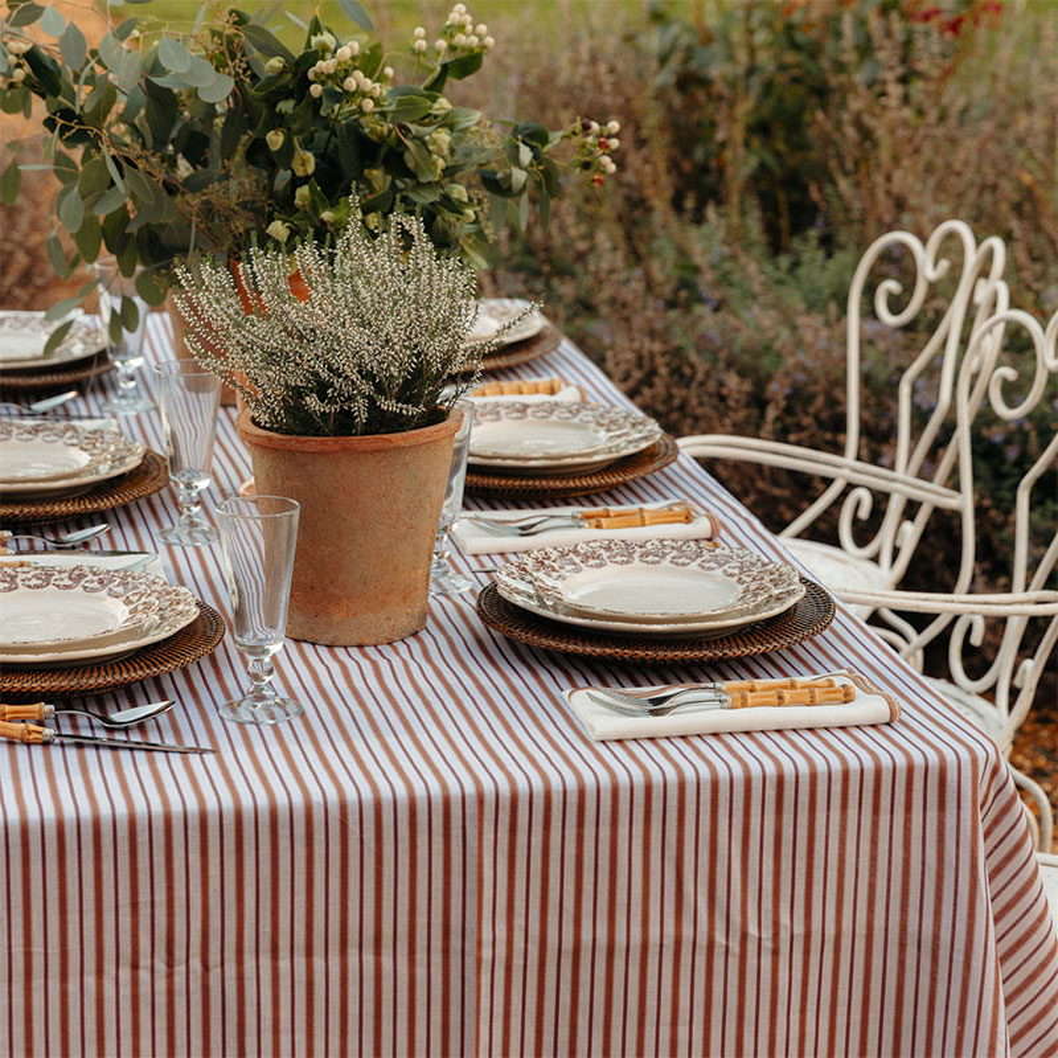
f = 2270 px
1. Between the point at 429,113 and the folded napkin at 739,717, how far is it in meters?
0.81 m
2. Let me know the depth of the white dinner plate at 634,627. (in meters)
1.97 m
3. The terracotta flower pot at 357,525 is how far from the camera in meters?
2.02 m
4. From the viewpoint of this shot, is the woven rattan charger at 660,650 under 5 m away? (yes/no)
yes
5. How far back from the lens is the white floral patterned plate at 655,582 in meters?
2.13 m
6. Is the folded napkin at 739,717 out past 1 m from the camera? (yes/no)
yes
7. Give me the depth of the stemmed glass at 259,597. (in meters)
1.83 m
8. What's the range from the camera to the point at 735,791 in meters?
1.79 m
